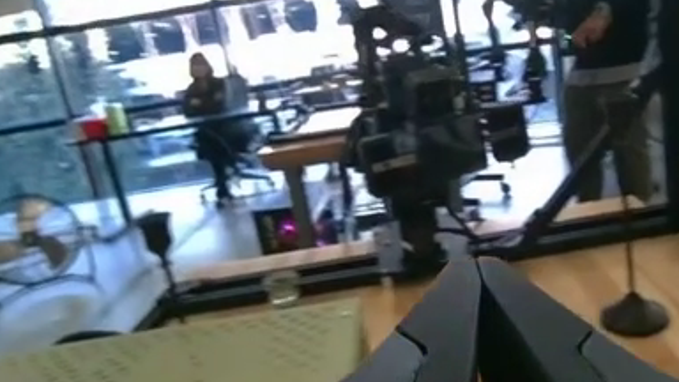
[request] Looking at this photo, would you say the spot at <658, 306> is nearer to the camera than the spot at <216, 52>?
[reply] yes
[request] closest to cam between the spot at <193, 234> and the spot at <370, 105>?
[reply] the spot at <370, 105>
[request] Judging from the image, how far is the spot at <193, 234> from the spot at <658, 306>? Report lengths in feet.
[reply] 12.3 feet
